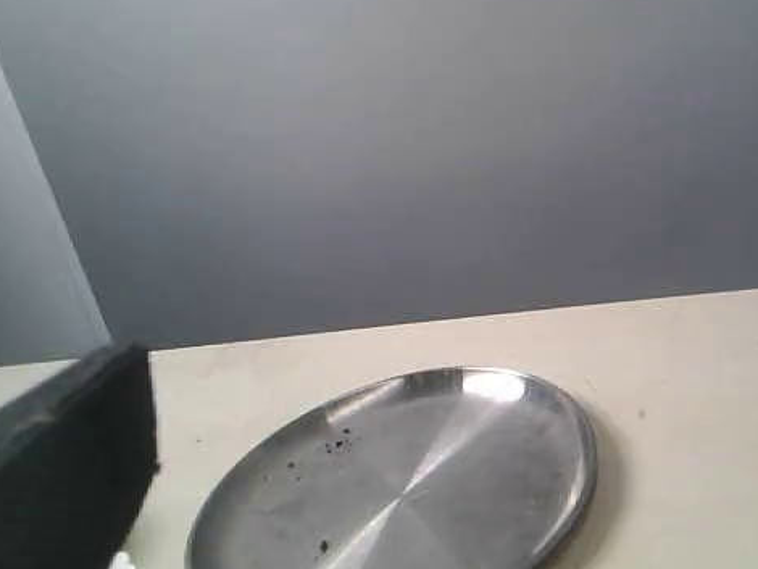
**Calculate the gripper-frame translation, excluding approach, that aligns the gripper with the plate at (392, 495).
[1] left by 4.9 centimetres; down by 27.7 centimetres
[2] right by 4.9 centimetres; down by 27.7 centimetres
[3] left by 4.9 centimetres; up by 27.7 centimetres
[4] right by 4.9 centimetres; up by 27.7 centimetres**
[1] left by 4.9 centimetres; down by 27.7 centimetres

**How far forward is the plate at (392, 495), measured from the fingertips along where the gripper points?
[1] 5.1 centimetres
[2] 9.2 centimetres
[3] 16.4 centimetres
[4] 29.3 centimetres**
[4] 29.3 centimetres

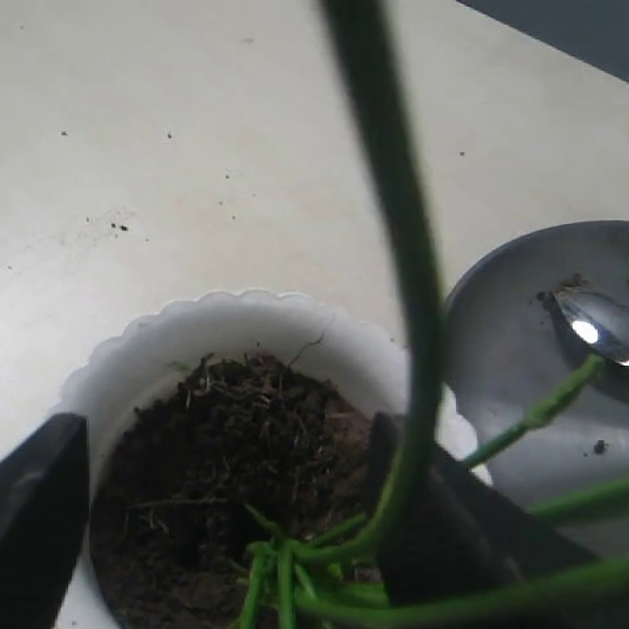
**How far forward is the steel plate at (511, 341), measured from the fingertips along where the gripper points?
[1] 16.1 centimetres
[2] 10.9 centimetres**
[1] 16.1 centimetres

